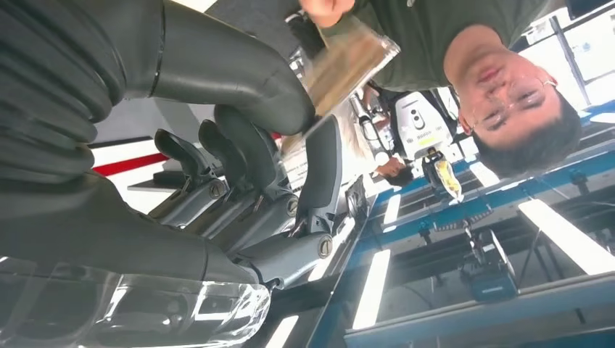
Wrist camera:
At what distance from the camera does the surface at (x=424, y=143) appear?
About 5.6 ft.
